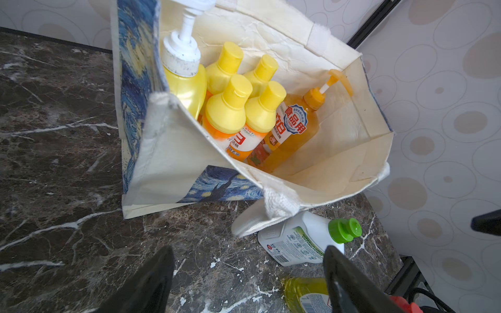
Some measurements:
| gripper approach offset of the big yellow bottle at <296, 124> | 9.8 in |
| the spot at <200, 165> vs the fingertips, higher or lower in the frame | higher |
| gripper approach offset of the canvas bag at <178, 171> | 3.0 in |
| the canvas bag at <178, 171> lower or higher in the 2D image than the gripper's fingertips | higher |
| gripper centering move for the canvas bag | 2.5 in left and 0.1 in up |
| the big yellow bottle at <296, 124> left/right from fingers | 3.5 in right |
